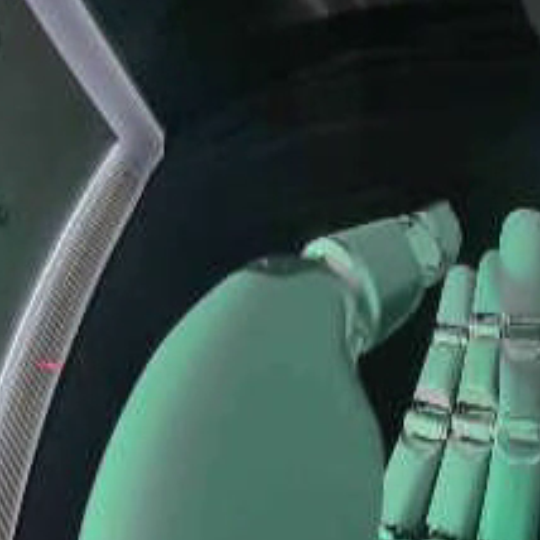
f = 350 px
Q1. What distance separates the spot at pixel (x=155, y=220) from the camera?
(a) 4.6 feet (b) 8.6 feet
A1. (a)

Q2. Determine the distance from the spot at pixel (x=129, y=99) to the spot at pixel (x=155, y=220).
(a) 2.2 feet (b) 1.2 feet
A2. (a)

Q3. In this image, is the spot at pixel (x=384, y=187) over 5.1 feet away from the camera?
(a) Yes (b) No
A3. (b)

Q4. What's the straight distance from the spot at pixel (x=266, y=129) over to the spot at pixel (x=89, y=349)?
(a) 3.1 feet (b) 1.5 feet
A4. (a)

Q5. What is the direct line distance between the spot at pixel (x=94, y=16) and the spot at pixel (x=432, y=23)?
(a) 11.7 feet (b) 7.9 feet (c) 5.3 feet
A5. (c)

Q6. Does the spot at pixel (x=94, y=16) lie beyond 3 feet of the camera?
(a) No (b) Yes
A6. (b)

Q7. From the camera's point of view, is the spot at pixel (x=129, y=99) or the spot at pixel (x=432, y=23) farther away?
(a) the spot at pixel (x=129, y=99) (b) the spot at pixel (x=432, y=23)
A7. (a)

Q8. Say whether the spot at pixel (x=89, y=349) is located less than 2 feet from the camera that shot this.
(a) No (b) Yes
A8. (a)

